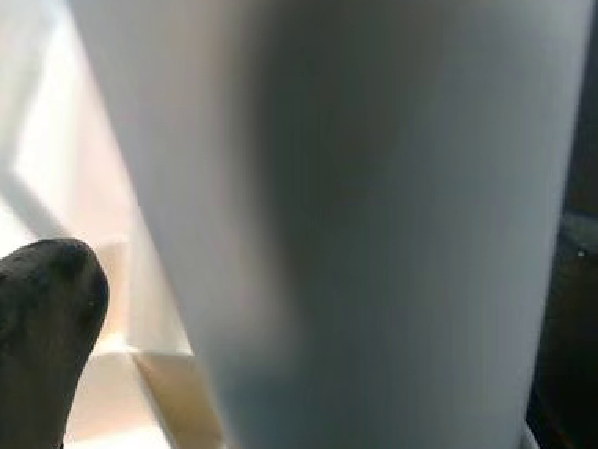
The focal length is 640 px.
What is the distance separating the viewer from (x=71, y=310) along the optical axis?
0.273 ft

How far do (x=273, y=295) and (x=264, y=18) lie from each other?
1.00 inches

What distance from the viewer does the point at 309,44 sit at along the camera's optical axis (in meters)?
0.05

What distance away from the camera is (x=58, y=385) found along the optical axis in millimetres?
79

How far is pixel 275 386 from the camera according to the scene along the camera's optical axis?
0.07m

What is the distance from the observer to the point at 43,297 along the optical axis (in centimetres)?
7.6

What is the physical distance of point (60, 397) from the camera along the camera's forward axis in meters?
0.08

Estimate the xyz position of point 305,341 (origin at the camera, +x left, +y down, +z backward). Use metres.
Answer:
(0.000, 0.011, -0.061)

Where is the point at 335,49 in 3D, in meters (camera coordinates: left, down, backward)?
(-0.003, -0.013, -0.046)

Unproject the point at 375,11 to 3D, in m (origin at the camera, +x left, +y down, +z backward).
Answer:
(-0.005, -0.015, -0.045)

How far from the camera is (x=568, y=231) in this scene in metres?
0.08

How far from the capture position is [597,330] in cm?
7.3

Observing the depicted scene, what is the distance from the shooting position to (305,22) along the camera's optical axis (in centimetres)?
4.5
